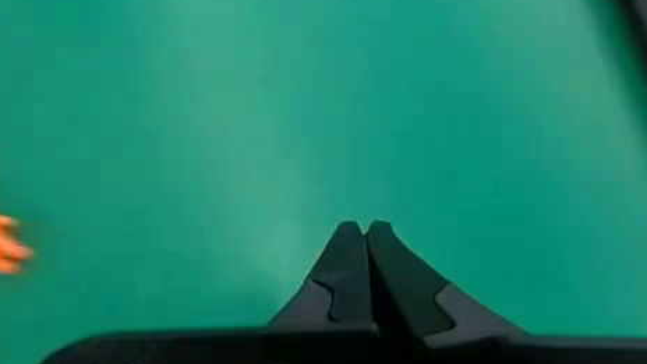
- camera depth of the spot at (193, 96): 21 cm
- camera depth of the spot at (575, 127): 26 cm
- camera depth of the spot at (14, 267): 17 cm
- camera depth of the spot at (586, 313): 23 cm
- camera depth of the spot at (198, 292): 19 cm
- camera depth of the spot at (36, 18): 19 cm
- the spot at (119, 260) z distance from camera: 18 cm
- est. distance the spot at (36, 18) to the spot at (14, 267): 11 cm
